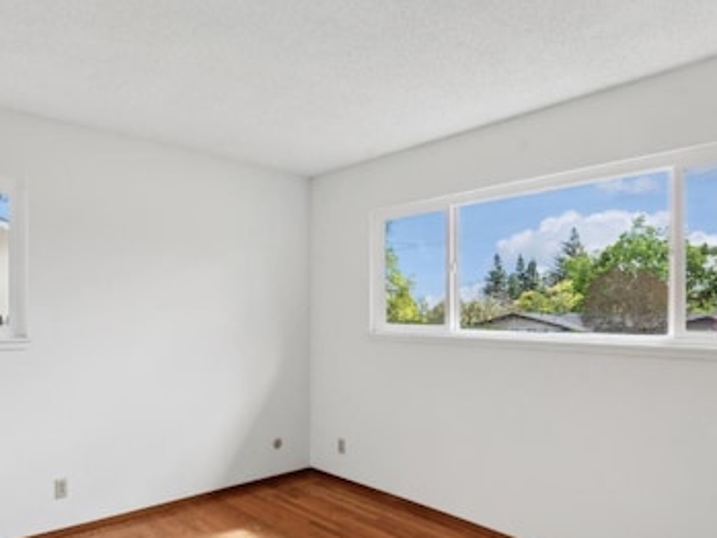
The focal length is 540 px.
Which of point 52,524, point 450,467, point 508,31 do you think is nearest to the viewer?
point 508,31

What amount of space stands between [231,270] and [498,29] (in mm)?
2432

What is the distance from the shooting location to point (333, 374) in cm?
437

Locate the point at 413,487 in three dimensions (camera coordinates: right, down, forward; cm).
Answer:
(37, 155, 375)

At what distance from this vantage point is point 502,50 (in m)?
2.59

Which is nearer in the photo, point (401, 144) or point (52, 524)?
point (52, 524)

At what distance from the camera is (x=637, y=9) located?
2.32 meters

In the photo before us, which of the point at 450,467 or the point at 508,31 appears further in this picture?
the point at 450,467

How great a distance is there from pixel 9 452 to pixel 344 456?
245 cm

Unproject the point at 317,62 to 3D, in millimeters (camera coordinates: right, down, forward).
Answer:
(-216, -950, 2591)

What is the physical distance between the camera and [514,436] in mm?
3288

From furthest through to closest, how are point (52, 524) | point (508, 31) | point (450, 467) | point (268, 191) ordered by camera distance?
point (268, 191)
point (450, 467)
point (52, 524)
point (508, 31)

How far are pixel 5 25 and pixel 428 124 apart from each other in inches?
91.7

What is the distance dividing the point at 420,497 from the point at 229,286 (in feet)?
6.75

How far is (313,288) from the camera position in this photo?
4.62 metres

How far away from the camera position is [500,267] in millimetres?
3611

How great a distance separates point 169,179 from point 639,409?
3124mm

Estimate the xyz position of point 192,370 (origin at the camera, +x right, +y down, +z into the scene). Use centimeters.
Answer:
(-122, 74, 369)

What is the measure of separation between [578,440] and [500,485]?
1.89ft

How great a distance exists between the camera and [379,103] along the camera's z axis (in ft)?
10.2

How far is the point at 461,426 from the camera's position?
354 cm

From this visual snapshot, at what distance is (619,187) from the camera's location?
3.14 metres
